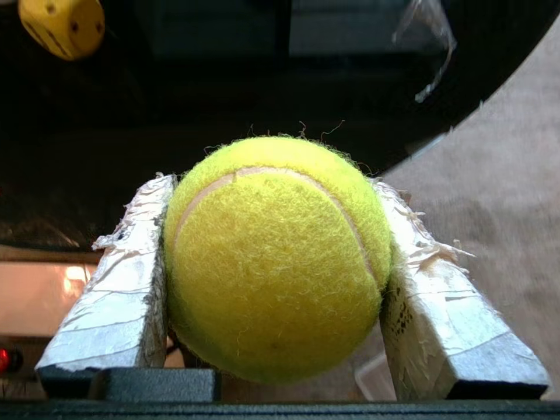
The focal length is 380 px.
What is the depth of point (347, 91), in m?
0.313
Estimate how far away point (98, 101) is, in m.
0.329
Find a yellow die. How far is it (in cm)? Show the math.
Pixel: (63, 22)
Opposite edges: (27, 30), (104, 30)
Apparent span = 104 - 27 = 77 px
True span ~ 6.3 cm
Distance from the camera = focal length * true span / apparent span = 380 * 6.3 / 77 = 31.1 cm
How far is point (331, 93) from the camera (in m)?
0.314
